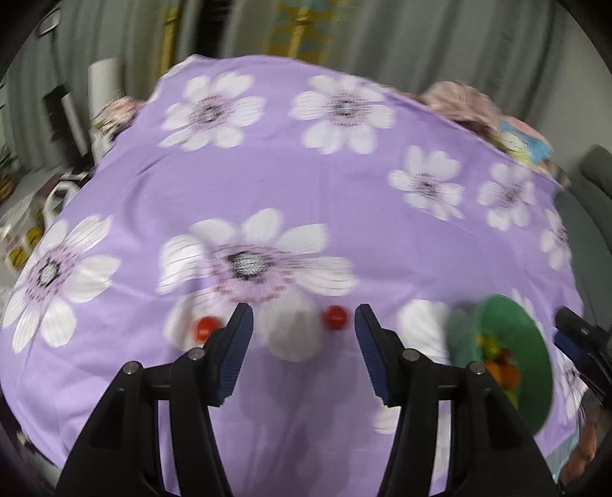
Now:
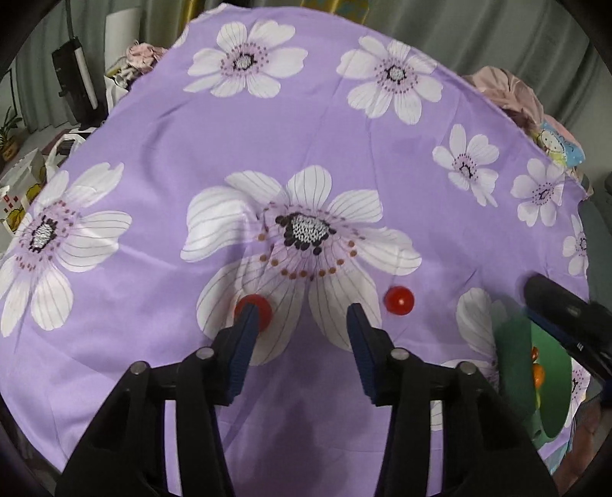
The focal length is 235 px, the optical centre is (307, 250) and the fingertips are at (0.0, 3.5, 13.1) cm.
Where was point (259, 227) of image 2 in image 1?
[213, 265]
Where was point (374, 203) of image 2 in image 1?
[320, 235]
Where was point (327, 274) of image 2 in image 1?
[267, 299]
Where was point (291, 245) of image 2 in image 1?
[238, 277]
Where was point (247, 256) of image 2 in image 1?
[203, 288]
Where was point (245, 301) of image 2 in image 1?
[199, 322]
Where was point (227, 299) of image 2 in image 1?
[186, 321]
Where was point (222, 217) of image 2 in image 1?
[186, 258]
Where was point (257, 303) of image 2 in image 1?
[211, 324]
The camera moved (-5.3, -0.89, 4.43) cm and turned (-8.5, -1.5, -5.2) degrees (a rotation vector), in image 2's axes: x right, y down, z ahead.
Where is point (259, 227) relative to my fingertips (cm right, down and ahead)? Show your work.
In image 1: (213, 265)
Lens distortion: too large to triangulate
Depth ≈ 18.6 cm
Right of the camera = (x - centre x) · depth / focal length = (259 - 307) · 18.6 / 235 = -3.8 cm
Down from the camera = (y - centre y) · depth / focal length = (227 - 250) · 18.6 / 235 = -1.8 cm
Offset = (right, down, depth) - fingertips = (-3.8, -1.8, 18.6) - (0.0, 3.5, 13.1) = (-3.8, -5.3, 5.5) cm
If I closed now, would that point be between the fingertips? no
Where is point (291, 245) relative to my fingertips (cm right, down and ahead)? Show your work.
In image 1: (238, 277)
Lens distortion: small
With the camera's turn undone = (238, 277) rotated by (8.5, 1.5, 5.2) degrees = (244, 236)
Parallax in x = 244 - 291 = -47 px
Pixels from centre = 244 - 307 = -63 px
Depth = (focal length · move right - pixels from centre · move ahead) / parallax = (235 · (-5.3) - (-63) · 4.43) / (-47) = (-1245.5 - (-279.09)) / (-47) = -966.41 / (-47) = 20.6 cm
Right of the camera = (x - centre x) · depth / focal length = (291 - 307) · 20.6 / 235 = -1.4 cm
Down from the camera = (y - centre y) · depth / focal length = (245 - 250) · 20.6 / 235 = -0.4 cm
Offset = (right, down, depth) - fingertips = (-1.4, -0.4, 20.6) - (0.0, 3.5, 13.1) = (-1.4, -3.9, 7.5) cm
If I closed now, would that point be between the fingertips? no
